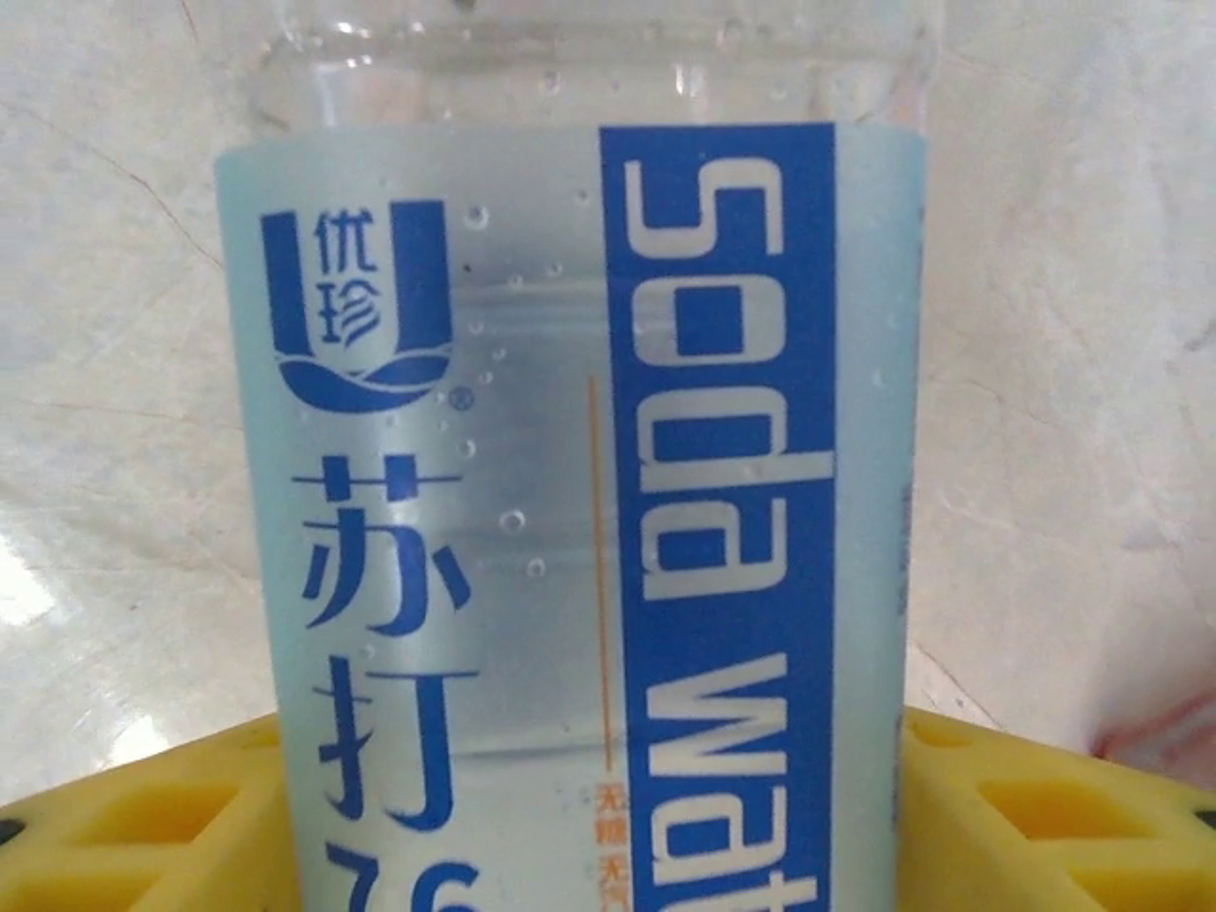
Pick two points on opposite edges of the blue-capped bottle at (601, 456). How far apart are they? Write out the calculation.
Real size ≈ 4.8 cm
Endpoints: (249, 456), (911, 456)
Apparent size = 911 − 249 = 662 px
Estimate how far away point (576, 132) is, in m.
0.045
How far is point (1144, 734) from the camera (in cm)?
15.4
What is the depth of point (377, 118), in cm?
4.5
